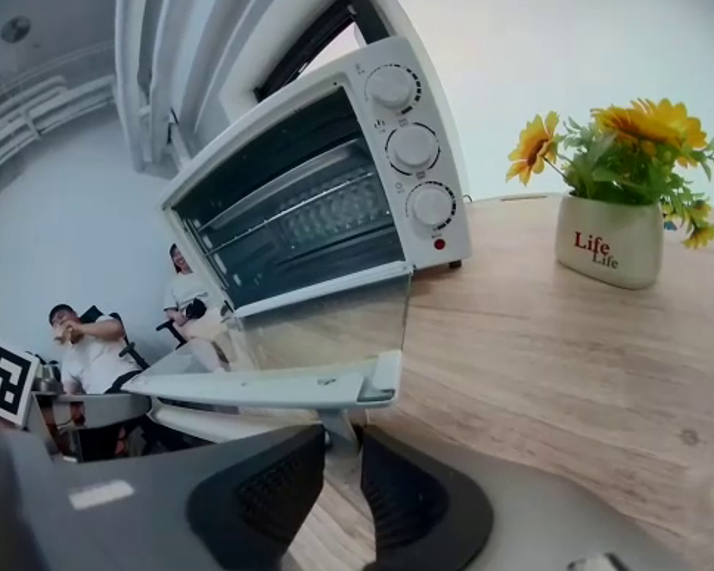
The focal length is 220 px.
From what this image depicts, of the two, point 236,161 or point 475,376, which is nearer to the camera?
point 475,376

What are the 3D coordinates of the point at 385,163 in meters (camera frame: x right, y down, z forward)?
(0.030, -0.127, 0.219)

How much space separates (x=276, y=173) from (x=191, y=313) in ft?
5.202

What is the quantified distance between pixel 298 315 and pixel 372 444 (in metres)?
0.262

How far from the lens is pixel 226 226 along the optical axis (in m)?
0.318

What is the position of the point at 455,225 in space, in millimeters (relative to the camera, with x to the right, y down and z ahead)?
(108, -68, 234)

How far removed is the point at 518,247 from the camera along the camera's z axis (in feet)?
0.913

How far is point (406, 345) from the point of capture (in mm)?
194

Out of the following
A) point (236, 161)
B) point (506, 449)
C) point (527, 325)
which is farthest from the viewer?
point (236, 161)

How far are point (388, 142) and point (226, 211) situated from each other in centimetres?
25.0

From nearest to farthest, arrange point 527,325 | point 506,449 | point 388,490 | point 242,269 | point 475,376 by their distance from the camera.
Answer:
point 388,490, point 506,449, point 475,376, point 527,325, point 242,269

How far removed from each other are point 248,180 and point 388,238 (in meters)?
0.206

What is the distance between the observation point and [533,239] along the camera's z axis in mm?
283

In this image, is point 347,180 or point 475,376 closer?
point 475,376

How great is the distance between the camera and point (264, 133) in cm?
23.1

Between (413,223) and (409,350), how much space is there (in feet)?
0.454

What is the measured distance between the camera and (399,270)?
274mm

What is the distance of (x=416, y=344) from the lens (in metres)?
0.190

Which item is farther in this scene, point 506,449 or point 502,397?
point 502,397

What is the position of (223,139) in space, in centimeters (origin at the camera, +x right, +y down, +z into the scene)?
(-16.0, -18.5, 22.6)

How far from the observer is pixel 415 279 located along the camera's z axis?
0.984 ft

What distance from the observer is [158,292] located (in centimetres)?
154.5

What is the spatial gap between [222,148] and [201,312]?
1577 millimetres
